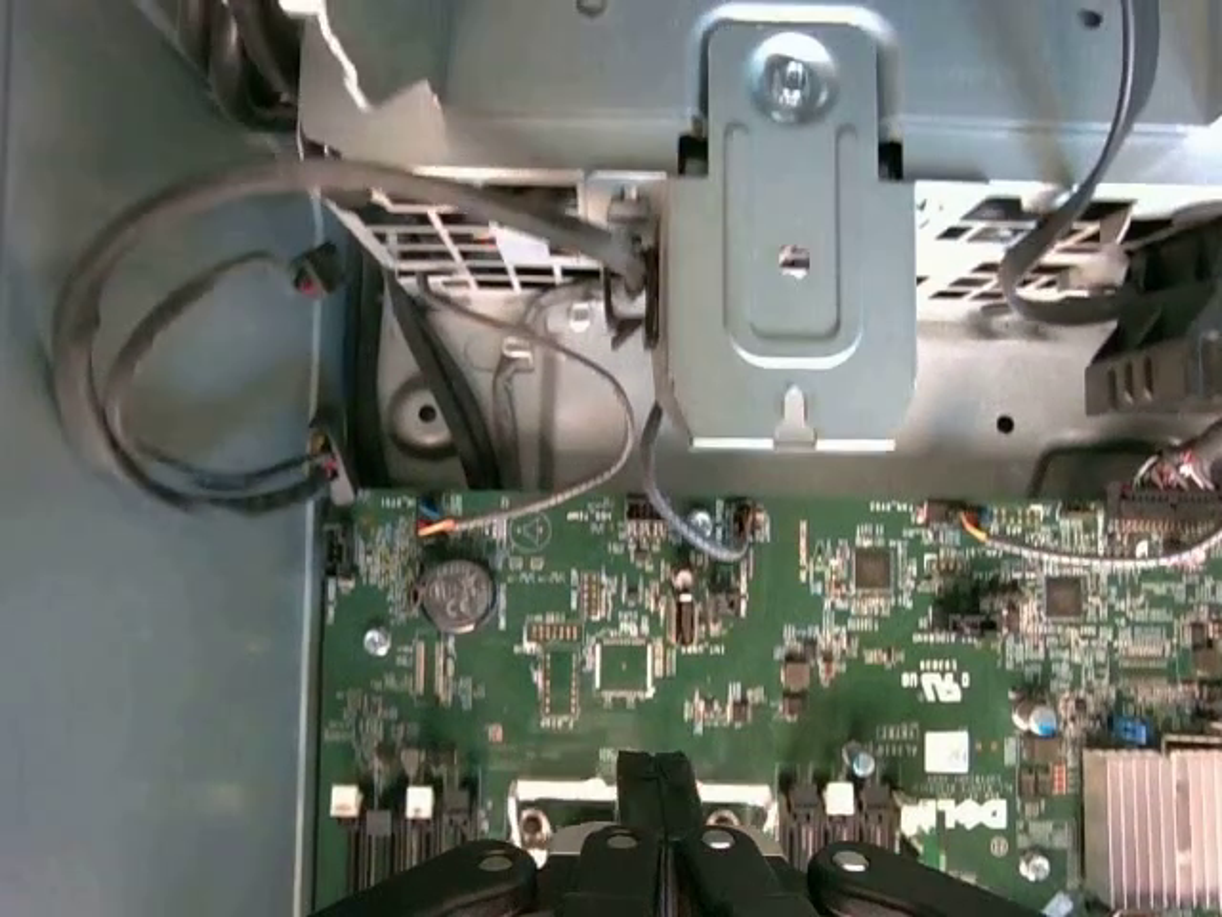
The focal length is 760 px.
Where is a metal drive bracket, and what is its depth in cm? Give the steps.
Pixel: (791, 243)
Opposite edges: (669, 228), (913, 228)
Apparent size = 913 - 669 = 244 px
True size ≈ 4.8 cm
Depth = focal length · true size / apparent size = 760 · 4.8 / 244 = 15.0 cm
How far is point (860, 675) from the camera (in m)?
0.223
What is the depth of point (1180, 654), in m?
0.224
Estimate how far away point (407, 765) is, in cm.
21.6
